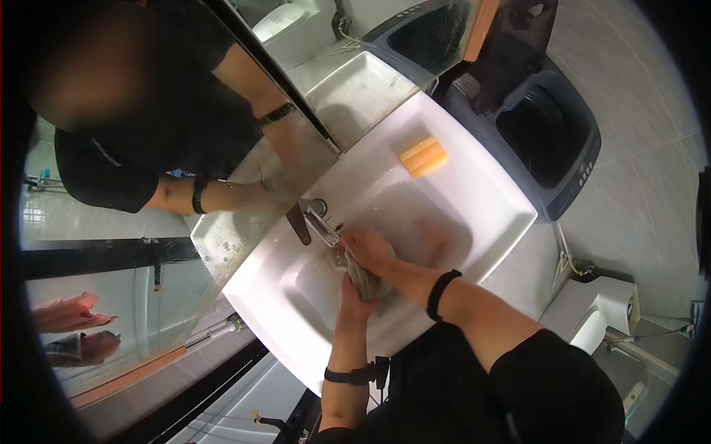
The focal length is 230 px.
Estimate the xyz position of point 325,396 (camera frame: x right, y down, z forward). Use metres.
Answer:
(-0.080, 0.329, 0.333)

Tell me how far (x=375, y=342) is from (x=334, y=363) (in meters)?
0.189

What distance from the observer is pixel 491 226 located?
0.486 m

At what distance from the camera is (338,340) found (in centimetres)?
40.4

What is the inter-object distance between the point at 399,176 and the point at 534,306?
144.5 centimetres

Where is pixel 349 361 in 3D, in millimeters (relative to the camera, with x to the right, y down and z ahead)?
(-35, 264, 373)

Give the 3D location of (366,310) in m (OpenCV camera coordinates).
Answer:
(-0.002, 0.183, 0.451)

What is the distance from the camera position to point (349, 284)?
463 millimetres

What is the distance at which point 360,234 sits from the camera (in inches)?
19.63

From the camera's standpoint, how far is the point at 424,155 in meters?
0.520

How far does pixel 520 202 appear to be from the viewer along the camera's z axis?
468 mm

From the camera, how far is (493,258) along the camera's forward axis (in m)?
0.493

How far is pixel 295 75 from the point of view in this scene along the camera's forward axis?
4.763 feet

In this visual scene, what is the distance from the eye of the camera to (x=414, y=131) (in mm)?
538
